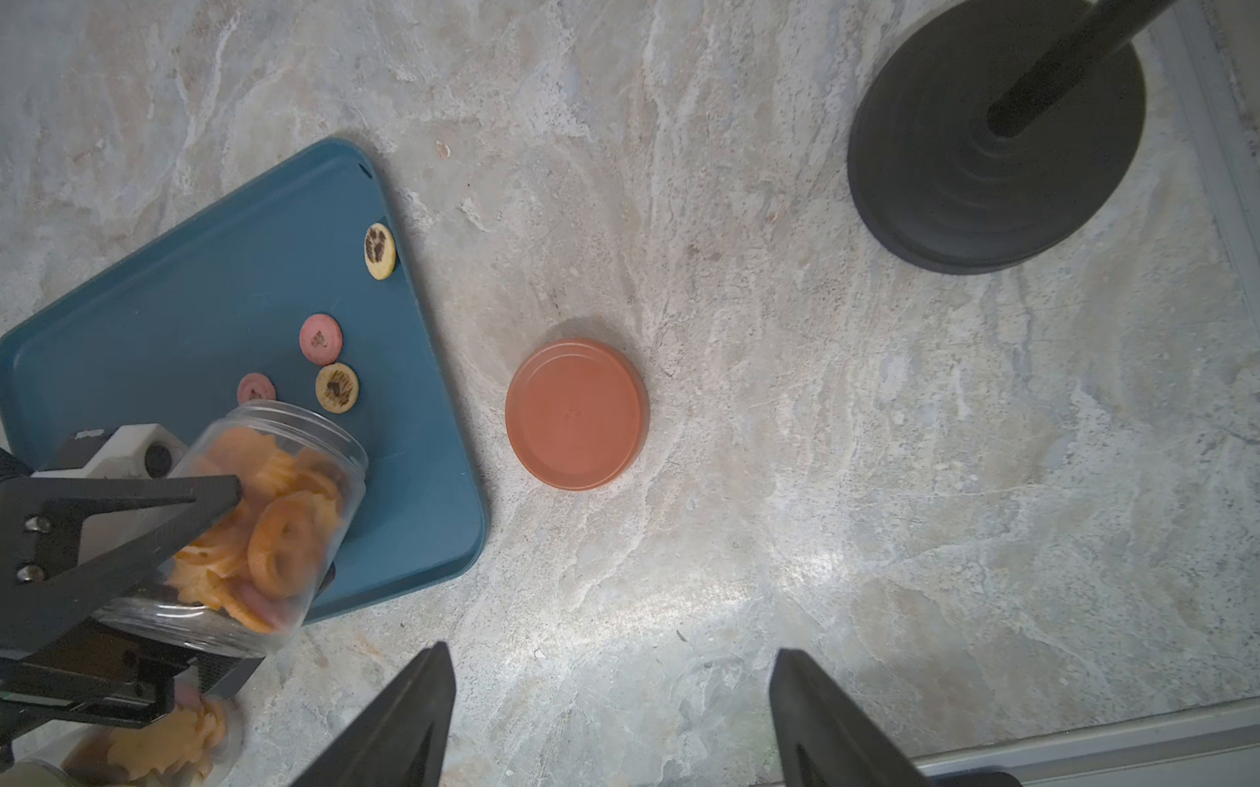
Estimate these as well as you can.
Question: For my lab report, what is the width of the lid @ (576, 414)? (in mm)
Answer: Approximately 85 mm.

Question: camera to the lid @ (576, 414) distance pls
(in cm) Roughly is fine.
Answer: Depth: 26 cm.

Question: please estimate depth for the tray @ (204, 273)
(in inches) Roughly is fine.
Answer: About 12 in.

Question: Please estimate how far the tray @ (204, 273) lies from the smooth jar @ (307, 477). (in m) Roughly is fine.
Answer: Approximately 0.19 m.

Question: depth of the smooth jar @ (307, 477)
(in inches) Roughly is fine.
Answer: 10 in, roughly.

